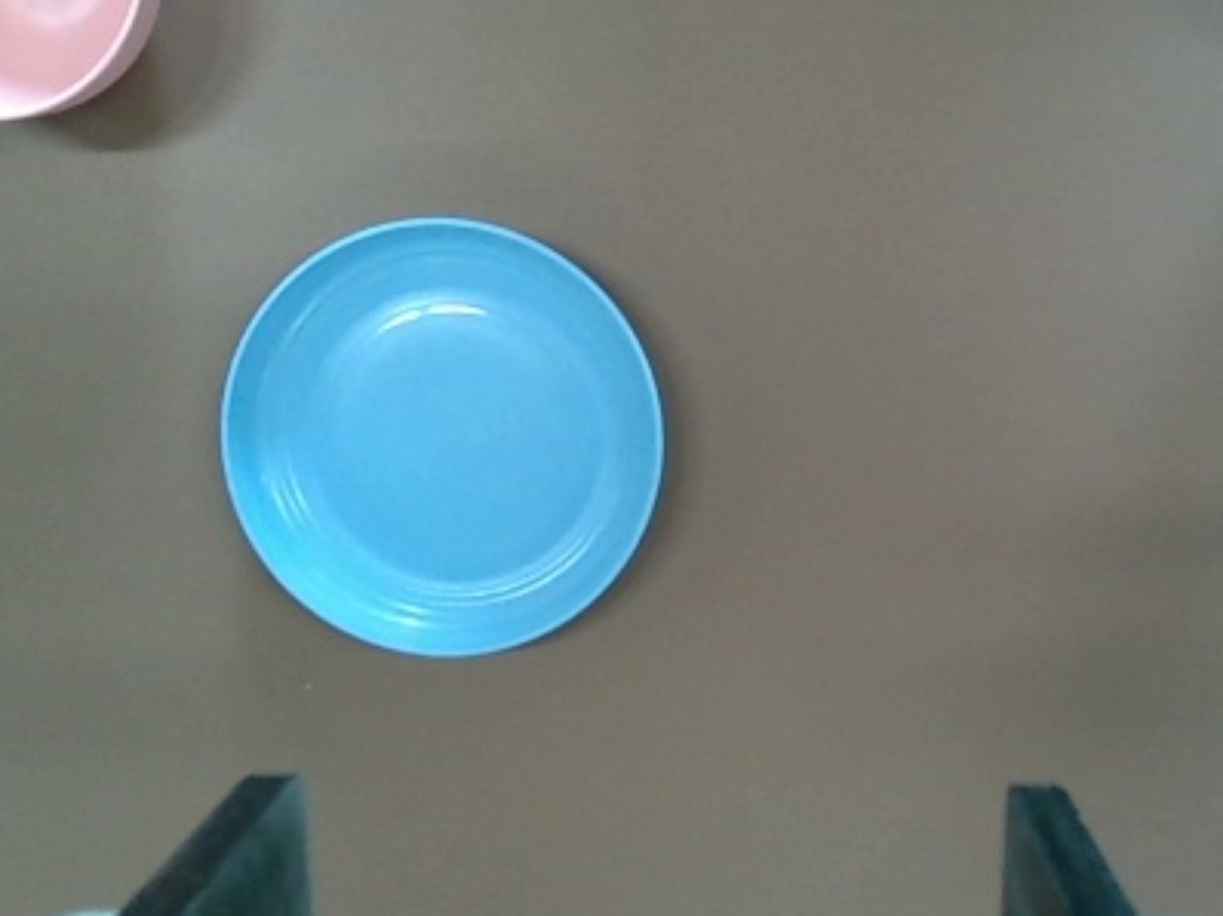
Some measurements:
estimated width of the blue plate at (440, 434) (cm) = 19.8
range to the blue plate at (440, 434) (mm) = 549
